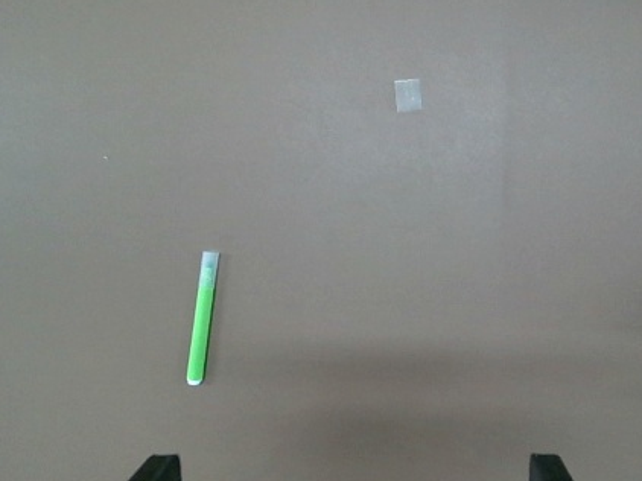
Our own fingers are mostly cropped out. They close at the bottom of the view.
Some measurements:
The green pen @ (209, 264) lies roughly 44.7 centimeters from the fingertips.
